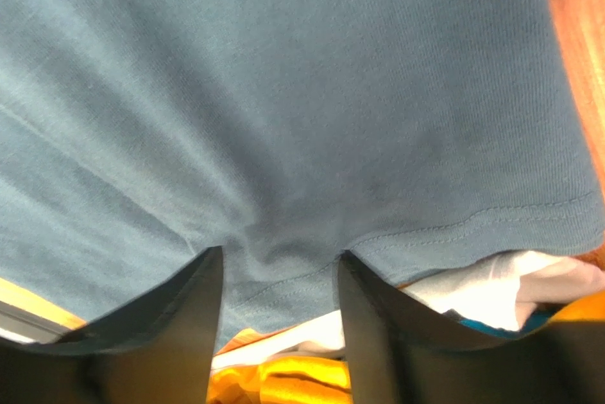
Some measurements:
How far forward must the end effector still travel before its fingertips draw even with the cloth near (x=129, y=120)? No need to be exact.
I'd say 2 cm.
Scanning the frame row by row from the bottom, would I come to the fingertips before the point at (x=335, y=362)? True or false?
False.
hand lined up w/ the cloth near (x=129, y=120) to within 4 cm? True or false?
False.
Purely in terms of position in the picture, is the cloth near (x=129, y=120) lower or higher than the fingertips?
The cloth near (x=129, y=120) is higher in the picture.
